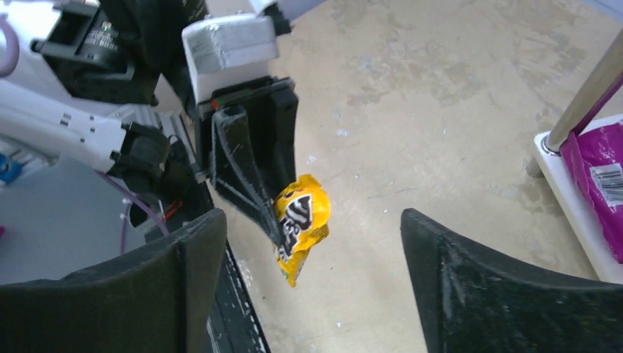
the yellow packet lateral displacement (centimetres; positive means right) = -1.0
depth reading for the yellow packet (centimetres) = 24.2
